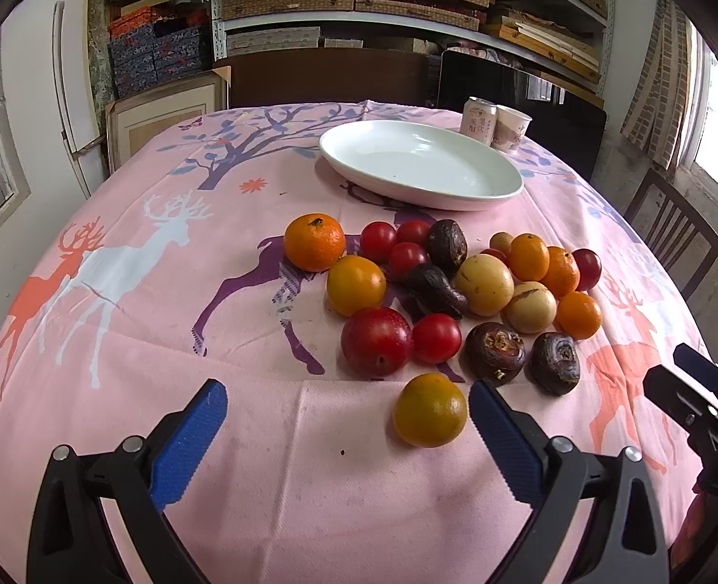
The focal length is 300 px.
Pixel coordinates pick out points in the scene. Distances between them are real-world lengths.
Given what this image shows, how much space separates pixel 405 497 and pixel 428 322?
9.7 centimetres

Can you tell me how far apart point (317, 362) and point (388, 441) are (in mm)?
62

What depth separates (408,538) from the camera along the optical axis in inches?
4.05

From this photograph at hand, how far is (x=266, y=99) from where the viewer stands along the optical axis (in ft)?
3.27

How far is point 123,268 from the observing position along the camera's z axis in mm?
205

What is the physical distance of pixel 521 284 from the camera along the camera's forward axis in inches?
7.66

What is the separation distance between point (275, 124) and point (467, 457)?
22.54 inches

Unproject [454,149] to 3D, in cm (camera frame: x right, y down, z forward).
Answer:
(14.8, -21.9, 40.1)

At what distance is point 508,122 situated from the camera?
428 mm

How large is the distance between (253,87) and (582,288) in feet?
4.22

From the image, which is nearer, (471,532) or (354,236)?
(471,532)

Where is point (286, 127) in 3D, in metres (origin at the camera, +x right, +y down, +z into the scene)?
(-0.128, -0.297, 0.463)

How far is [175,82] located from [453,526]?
1.49 metres

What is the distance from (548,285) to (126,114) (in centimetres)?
157.3

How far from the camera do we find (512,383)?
0.17m

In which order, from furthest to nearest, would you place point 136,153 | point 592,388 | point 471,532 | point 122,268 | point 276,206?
point 136,153 > point 276,206 > point 122,268 > point 592,388 > point 471,532

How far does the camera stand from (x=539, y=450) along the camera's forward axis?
6.4 cm

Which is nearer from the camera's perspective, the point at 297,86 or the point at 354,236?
the point at 354,236

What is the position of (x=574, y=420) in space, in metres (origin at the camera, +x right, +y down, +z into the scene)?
(0.144, 0.083, 0.143)

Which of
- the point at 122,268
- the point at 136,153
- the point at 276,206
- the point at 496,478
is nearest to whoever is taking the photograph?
the point at 496,478

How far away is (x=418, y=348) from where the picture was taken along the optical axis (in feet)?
0.54

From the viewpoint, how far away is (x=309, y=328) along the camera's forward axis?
18.6 centimetres
